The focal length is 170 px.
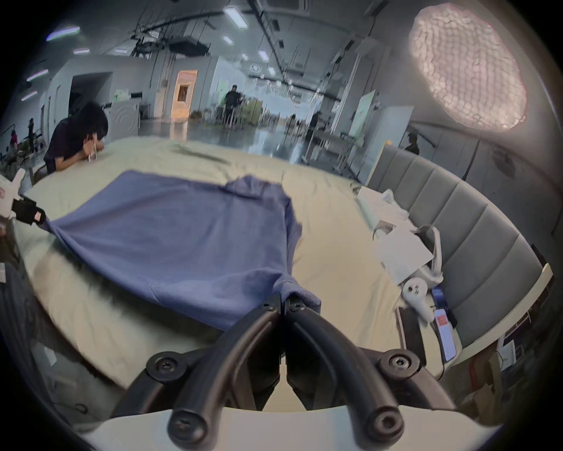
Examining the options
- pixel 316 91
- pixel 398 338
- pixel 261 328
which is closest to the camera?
pixel 261 328

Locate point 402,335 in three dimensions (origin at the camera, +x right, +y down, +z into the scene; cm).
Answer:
(25.6, 23.2, 24.2)

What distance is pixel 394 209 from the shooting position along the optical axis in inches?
23.58

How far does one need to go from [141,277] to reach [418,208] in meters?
0.939

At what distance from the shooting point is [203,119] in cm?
511.3

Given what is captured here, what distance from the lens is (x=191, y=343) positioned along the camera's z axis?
0.169 metres

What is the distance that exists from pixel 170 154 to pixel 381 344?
3.416 ft

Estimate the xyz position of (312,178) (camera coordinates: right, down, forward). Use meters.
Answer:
(0.163, -0.247, 0.847)

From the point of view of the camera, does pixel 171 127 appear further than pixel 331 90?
No

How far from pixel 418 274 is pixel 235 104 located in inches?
260.64

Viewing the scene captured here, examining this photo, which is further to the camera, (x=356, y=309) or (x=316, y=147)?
(x=316, y=147)

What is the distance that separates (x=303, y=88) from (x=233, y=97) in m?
2.795

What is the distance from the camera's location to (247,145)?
11.064 feet

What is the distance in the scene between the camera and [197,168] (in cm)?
58.9

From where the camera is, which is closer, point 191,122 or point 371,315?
point 371,315

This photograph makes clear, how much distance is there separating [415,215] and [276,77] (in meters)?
7.348

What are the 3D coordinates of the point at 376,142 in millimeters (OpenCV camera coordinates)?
(1902, -1666, 2751)

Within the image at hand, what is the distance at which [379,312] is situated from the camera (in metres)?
0.285

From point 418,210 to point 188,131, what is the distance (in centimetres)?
499.3

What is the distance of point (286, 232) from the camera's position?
40.7 cm

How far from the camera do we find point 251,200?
492 mm

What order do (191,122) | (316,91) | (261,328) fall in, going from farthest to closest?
(316,91), (191,122), (261,328)

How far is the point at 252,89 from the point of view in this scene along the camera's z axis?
205.57 inches
